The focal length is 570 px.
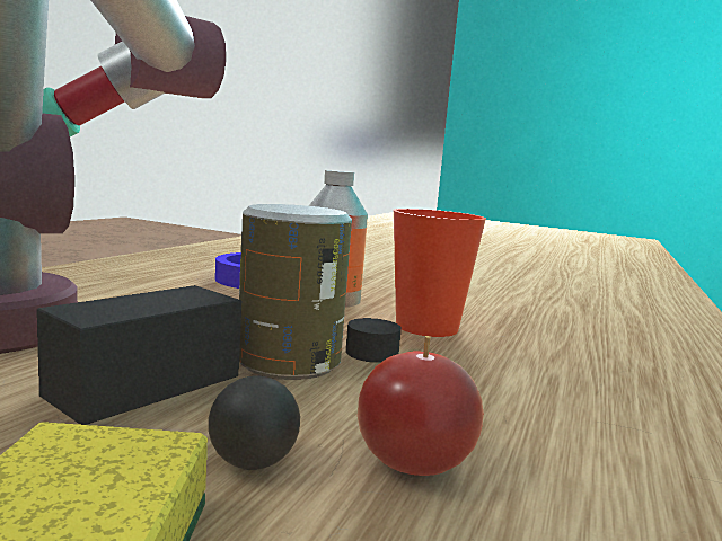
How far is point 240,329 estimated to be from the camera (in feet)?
1.26

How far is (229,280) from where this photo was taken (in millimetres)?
615

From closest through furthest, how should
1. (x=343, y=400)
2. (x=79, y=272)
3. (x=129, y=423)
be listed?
1. (x=129, y=423)
2. (x=343, y=400)
3. (x=79, y=272)

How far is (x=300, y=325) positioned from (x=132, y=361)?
10.4 cm

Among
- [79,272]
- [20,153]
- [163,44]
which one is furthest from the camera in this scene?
[79,272]

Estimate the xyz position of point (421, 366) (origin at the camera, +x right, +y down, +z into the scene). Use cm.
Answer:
(2.8, 4.5, 26.4)

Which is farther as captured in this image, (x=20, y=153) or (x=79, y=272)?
(x=79, y=272)

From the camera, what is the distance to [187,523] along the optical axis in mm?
210

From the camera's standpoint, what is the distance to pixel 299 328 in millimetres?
367

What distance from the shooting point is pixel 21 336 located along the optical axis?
0.38 metres

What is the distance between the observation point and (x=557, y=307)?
0.65 meters

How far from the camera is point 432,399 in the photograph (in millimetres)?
252

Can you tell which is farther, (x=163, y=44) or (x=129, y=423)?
(x=163, y=44)

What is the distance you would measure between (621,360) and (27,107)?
483mm

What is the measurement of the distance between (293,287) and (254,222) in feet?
0.16

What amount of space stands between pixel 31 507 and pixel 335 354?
230mm

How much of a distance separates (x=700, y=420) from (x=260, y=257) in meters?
0.30

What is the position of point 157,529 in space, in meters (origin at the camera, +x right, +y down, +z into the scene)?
(-0.062, 0.079, 0.175)

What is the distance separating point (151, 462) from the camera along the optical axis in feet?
0.68

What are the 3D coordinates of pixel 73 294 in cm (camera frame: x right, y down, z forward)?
(-21.5, 1.8, 42.7)

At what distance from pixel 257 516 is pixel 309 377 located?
14.9cm

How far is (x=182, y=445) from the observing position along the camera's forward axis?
0.22 meters

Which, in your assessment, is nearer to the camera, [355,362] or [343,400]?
[343,400]
